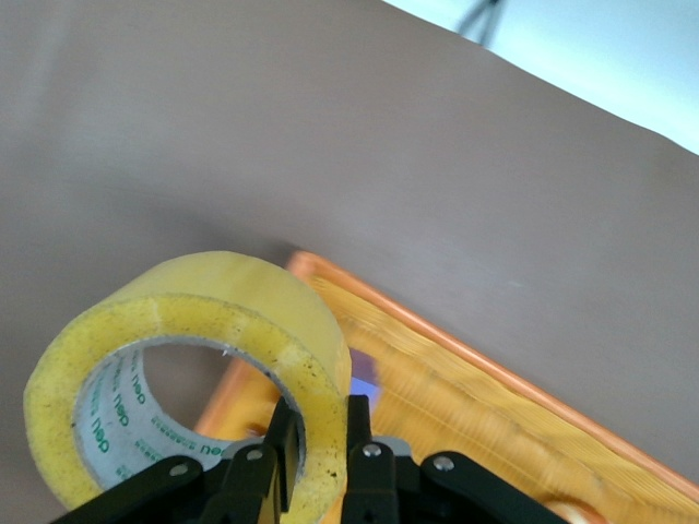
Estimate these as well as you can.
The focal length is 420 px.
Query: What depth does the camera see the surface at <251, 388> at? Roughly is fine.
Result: About 322 millimetres
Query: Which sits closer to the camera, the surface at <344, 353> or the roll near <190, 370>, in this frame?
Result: The surface at <344, 353>
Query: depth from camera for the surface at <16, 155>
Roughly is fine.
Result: About 368 millimetres
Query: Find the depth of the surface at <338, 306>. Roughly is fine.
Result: About 344 millimetres
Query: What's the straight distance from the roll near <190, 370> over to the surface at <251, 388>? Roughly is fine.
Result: About 80 millimetres
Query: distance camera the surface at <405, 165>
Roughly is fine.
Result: About 370 millimetres
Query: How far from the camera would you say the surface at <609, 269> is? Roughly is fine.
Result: About 370 millimetres
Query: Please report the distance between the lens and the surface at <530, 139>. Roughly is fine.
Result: About 370 millimetres
